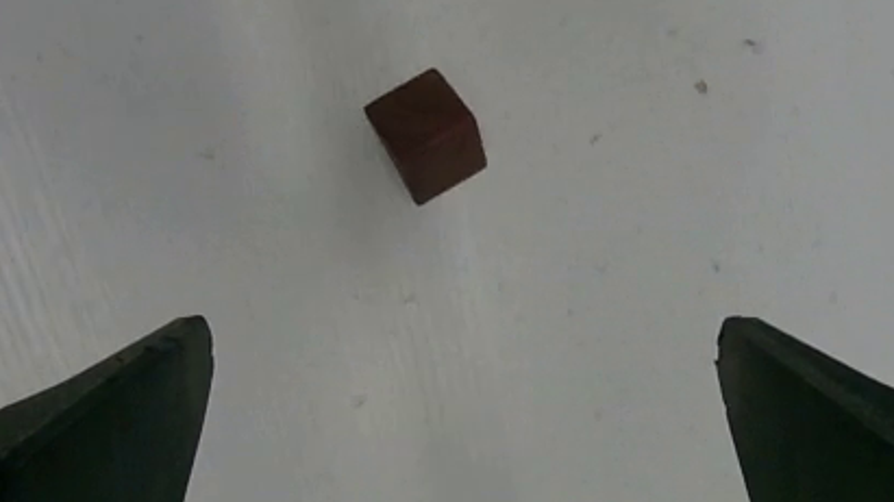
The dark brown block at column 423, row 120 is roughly 3.1 cm across.
